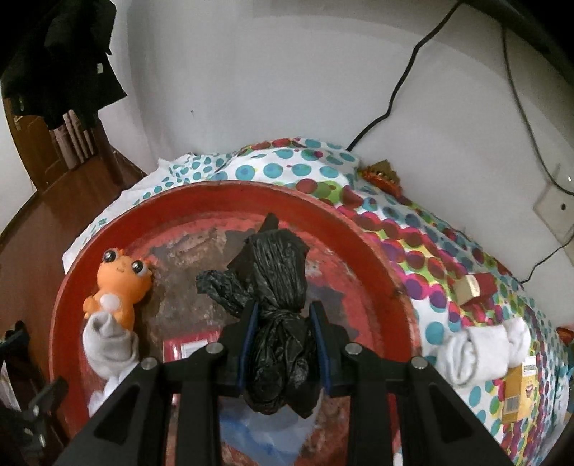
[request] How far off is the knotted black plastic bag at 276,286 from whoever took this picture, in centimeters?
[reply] 11.2 cm
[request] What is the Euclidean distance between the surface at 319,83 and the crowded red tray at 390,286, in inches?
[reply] 11.9 in
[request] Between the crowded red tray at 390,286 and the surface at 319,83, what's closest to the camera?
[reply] the crowded red tray at 390,286
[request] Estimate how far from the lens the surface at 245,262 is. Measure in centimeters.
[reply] 12.6 cm
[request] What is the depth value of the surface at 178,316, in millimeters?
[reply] 176 mm
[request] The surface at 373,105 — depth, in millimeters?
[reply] 243 mm
